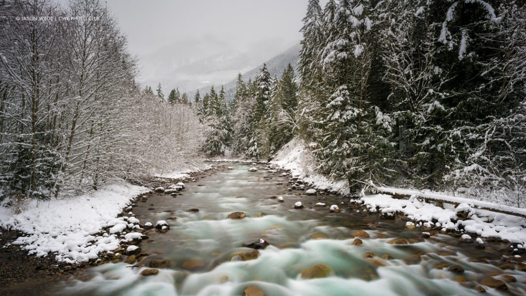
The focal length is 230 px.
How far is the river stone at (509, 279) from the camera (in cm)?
540.8
